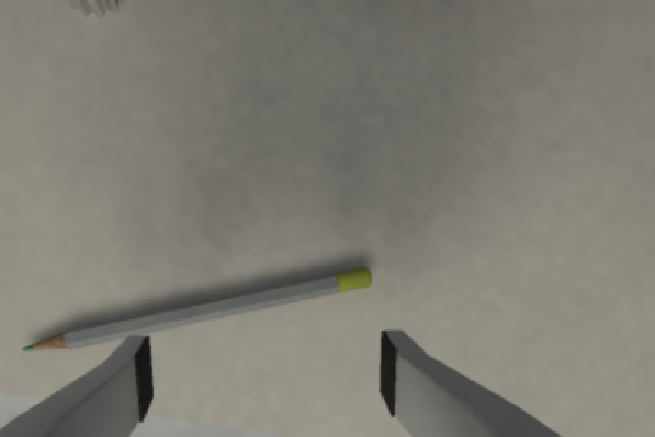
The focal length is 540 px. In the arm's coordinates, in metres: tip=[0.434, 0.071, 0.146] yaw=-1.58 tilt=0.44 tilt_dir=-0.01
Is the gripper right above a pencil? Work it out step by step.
Pencil: at (207, 309)
Spot straight below the gripper: (266, 368)
Offset right in the image ≈ -0.022 m
Offset up in the image ≈ 0.023 m
Image right, in the arm's axes = (cos(yaw), sin(yaw)) = (cos(-1.58), sin(-1.58)) = (-0.009, -1.000)
Image up, in the arm's axes = (-sin(yaw), cos(yaw)) = (1.000, -0.009)
Move = offset right · image right + offset up · image up = -0.022 · (-0.009, -1.000) + 0.023 · (1.000, -0.009) = (0.023, 0.022) m
Goal = tip + move = (0.434, 0.071) + (0.023, 0.022) = (0.457, 0.093) m
Length of the move = √(0.023² + 0.022²) = 0.032 m
Lined up (within 0.02 m)? 0.032 ≥ 0.02, so no
